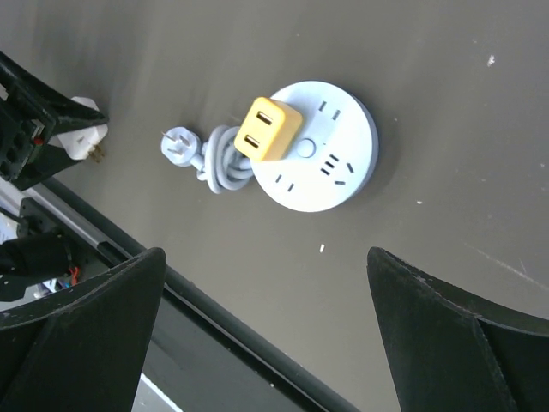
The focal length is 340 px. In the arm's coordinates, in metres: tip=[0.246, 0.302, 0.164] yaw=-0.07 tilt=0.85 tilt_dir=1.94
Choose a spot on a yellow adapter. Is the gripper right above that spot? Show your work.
Yellow adapter: pixel (268, 129)
Where the gripper would land: (345, 213)
Error right in the image ~ -0.036 m
Error up in the image ~ 0.064 m
Image right, in the arm's axes = (cos(yaw), sin(yaw)) = (cos(-0.07), sin(-0.07)) = (0.998, -0.070)
Image up, in the arm's axes = (-sin(yaw), cos(yaw)) = (0.070, 0.998)
Move = error right * image right + error up * image up = -0.036 * (0.998, -0.070) + 0.064 * (0.070, 0.998) = (-0.031, 0.066) m
Target = tip + move = (0.246, 0.302) + (-0.031, 0.066) = (0.215, 0.368) m
Distance to move = sqrt((-0.031)**2 + 0.066**2) = 0.073 m
Lined up (within 0.02 m)? 0.073 >= 0.02, so no
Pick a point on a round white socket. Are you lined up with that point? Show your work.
Round white socket: pixel (317, 146)
Where the gripper would land: (345, 213)
Error right in the image ~ -0.016 m
Error up in the image ~ 0.055 m
Image right, in the arm's axes = (cos(yaw), sin(yaw)) = (cos(-0.07), sin(-0.07)) = (0.998, -0.070)
Image up, in the arm's axes = (-sin(yaw), cos(yaw)) = (0.070, 0.998)
Move = error right * image right + error up * image up = -0.016 * (0.998, -0.070) + 0.055 * (0.070, 0.998) = (-0.012, 0.056) m
Target = tip + move = (0.246, 0.302) + (-0.012, 0.056) = (0.234, 0.358) m
Distance to move = sqrt((-0.012)**2 + 0.056**2) = 0.057 m
Lined up (within 0.02 m)? 0.057 >= 0.02, so no
